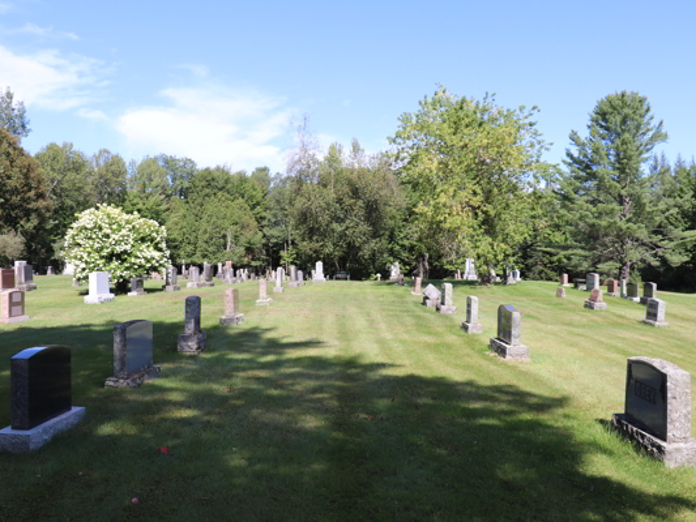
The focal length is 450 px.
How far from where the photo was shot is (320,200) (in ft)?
162

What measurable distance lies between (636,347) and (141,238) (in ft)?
81.0

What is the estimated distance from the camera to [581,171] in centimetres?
5336

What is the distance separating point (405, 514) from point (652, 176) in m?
56.4

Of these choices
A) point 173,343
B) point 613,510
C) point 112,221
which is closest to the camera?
point 613,510

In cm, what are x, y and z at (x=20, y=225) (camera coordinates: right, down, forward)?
(-3459, -379, 4760)

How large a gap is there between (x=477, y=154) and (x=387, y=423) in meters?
27.0

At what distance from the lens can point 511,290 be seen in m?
33.0

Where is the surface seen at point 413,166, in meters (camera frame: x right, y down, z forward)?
(4.83, -7.00, 33.12)

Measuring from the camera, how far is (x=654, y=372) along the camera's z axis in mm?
6472

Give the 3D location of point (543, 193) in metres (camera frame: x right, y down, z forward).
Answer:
(15.38, -5.28, 35.11)

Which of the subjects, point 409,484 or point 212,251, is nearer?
point 409,484

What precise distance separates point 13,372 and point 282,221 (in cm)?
6004

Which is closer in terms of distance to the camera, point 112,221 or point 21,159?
point 112,221

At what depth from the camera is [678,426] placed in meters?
6.13

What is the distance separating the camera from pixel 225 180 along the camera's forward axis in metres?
77.2

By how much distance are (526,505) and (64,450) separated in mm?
5937

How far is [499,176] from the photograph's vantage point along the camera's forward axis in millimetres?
32015

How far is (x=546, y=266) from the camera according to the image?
57315mm

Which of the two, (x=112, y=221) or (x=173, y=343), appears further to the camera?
(x=112, y=221)

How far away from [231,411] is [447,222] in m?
23.9

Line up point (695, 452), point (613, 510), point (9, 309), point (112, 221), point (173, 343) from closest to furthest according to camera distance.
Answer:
point (613, 510) → point (695, 452) → point (173, 343) → point (9, 309) → point (112, 221)

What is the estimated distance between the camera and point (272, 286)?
100.0ft
